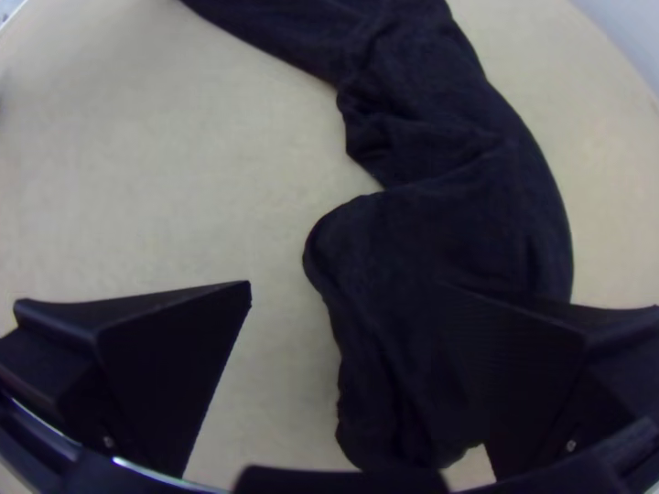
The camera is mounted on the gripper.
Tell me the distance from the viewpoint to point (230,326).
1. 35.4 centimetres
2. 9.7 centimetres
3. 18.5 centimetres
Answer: 2
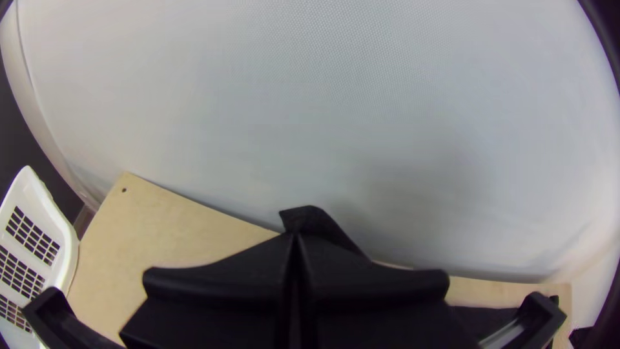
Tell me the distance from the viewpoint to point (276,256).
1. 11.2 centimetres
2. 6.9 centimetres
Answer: 2
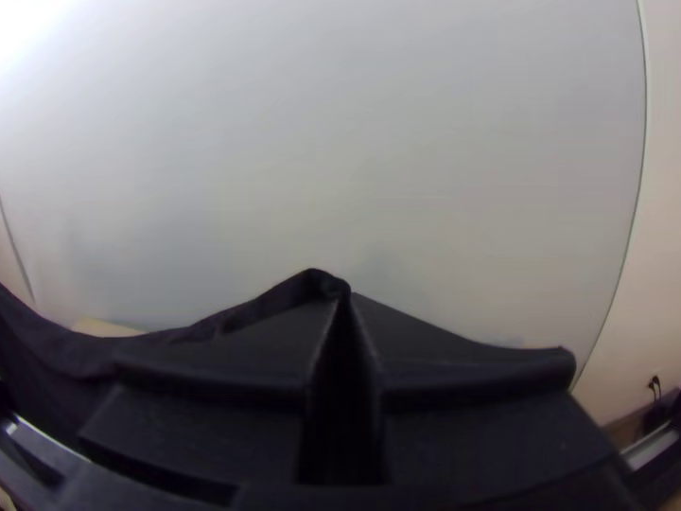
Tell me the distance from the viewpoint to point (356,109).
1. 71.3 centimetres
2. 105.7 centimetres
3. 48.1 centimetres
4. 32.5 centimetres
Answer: 3
